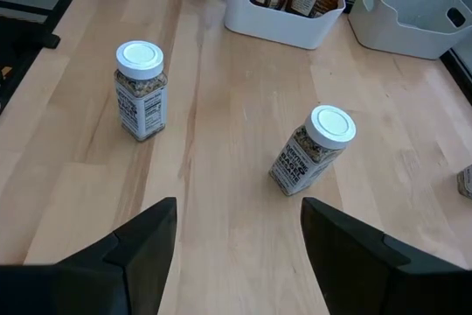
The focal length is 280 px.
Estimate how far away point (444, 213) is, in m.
0.36
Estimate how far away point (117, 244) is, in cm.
6.7
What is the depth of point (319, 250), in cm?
9.0
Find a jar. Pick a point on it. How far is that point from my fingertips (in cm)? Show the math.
Where the fingertips would meet: at (238, 207), depth ~ 10.9 cm
Jar: at (139, 77), depth ~ 26.7 cm
Ahead = object depth - fingertip depth = 26.7 - 10.9 = 15.8 cm
Right of the fingertips ~ -7.8 cm
Down from the fingertips ~ -9.5 cm
Straight-line distance = sqrt(ahead**2 + right**2 + down**2) = sqrt(15.8**2 + (-7.8)**2 + (-9.5)**2) = 20.0 cm
